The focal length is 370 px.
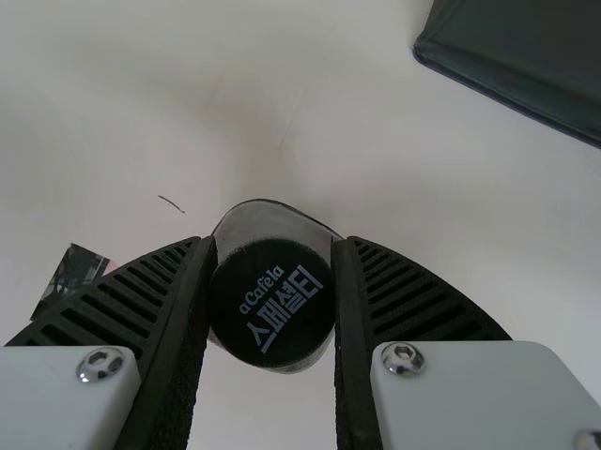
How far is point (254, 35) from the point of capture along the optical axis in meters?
0.275

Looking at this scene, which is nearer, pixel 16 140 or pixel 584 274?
pixel 16 140

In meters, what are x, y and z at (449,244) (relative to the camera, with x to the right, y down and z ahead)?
(0.113, 0.015, 0.280)

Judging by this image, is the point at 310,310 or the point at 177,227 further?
the point at 177,227

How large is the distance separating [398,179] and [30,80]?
27.5cm

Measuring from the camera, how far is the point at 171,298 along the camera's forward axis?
3.47 inches

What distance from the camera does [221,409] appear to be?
259 mm

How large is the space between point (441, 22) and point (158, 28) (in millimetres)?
204

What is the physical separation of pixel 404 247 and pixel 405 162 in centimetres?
6.5

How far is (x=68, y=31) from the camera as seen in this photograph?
0.263 meters

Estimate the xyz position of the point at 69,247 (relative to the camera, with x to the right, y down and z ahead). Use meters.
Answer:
(-0.162, 0.016, 0.255)

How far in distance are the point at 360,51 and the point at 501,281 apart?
0.209 meters

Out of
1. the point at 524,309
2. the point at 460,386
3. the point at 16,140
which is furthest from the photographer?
the point at 524,309

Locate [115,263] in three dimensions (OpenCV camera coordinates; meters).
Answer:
(-0.131, 0.028, 0.257)

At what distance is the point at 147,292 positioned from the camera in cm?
8.9

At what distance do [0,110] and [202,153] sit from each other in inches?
5.60

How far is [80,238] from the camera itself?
0.256 m

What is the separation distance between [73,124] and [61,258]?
9.5cm

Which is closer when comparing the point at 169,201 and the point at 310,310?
the point at 310,310

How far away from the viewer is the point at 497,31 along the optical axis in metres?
0.239

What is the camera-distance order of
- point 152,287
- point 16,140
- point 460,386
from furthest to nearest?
point 16,140
point 152,287
point 460,386

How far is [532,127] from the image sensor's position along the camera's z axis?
0.960 feet

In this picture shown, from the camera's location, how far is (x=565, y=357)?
285 mm
